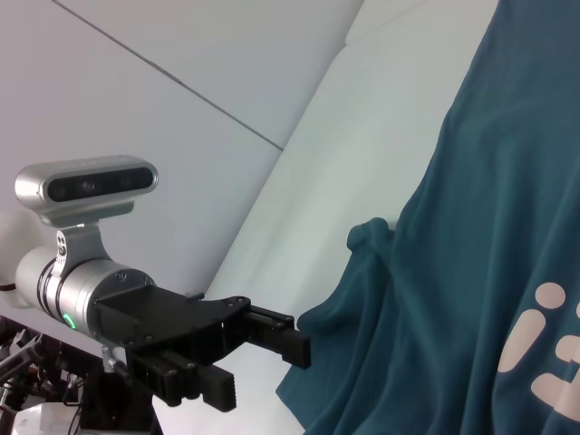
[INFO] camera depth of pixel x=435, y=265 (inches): 15
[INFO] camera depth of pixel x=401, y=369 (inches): 14
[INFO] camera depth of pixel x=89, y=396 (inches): 65
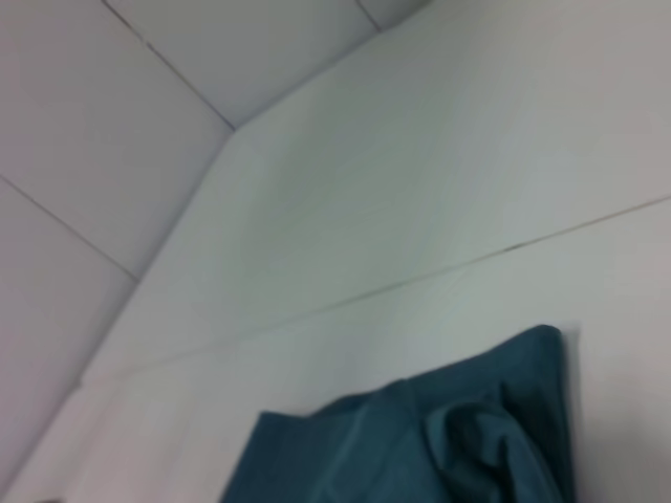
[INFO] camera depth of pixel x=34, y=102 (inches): 37
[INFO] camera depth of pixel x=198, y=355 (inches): 27
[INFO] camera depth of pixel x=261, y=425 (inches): 19
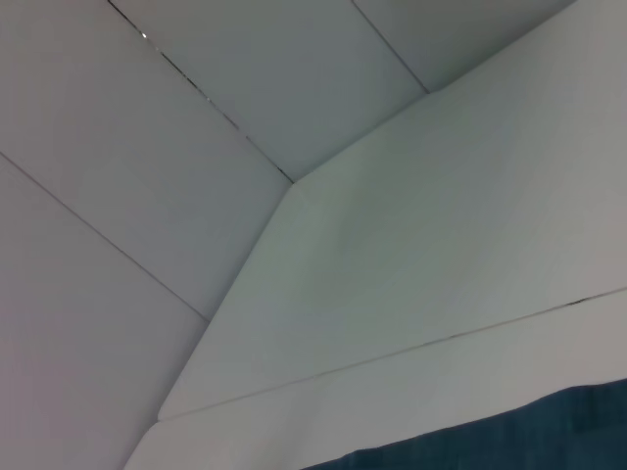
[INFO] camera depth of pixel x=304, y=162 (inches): 48
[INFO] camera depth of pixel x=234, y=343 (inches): 35
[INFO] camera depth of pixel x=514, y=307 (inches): 19
